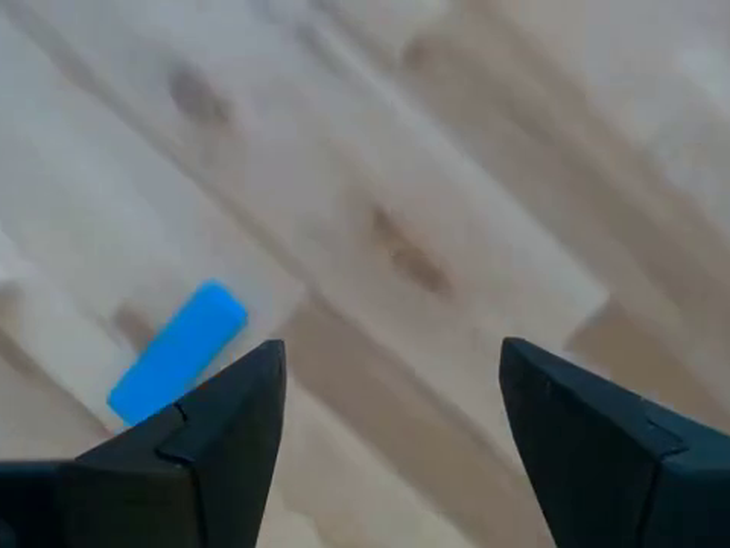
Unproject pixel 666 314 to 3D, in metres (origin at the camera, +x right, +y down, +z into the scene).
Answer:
(0.137, 0.018, 0.227)

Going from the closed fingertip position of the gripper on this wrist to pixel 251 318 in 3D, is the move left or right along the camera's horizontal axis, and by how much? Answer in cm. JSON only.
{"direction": "left", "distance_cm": 6.2}

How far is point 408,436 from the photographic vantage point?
240mm

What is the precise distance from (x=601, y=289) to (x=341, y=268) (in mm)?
119

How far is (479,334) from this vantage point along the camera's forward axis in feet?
0.76

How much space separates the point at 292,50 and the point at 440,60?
2.59 inches

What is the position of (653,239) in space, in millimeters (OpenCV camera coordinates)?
(128, -15, 223)

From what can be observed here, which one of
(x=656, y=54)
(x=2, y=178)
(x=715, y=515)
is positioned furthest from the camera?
(x=2, y=178)

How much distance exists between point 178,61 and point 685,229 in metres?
0.24

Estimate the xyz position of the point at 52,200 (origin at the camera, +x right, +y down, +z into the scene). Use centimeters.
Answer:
(-15.2, -3.6, 23.4)

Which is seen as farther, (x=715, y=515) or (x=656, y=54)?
(x=656, y=54)

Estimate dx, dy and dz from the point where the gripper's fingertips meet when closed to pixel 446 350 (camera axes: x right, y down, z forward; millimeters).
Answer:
(31, 17, 124)

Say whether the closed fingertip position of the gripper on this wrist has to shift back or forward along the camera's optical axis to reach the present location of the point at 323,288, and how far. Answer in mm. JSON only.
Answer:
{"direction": "forward", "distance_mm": 124}

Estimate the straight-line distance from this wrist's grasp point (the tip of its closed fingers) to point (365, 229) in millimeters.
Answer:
126

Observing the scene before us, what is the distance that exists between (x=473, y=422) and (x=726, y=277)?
13.0 centimetres

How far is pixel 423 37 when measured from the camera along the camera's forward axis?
0.22 meters

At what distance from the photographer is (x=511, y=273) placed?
0.23 metres

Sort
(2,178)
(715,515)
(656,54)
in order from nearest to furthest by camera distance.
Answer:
(715,515)
(656,54)
(2,178)

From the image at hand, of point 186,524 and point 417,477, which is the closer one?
point 186,524

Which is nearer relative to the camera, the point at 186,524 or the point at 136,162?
the point at 186,524

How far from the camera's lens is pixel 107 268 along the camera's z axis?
0.777ft

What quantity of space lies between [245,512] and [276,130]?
18.1cm

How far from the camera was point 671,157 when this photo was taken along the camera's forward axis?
0.22 metres

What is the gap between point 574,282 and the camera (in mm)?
227

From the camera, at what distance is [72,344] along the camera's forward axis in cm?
24.3

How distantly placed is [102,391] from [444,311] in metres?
0.18

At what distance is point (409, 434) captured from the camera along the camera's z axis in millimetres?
240
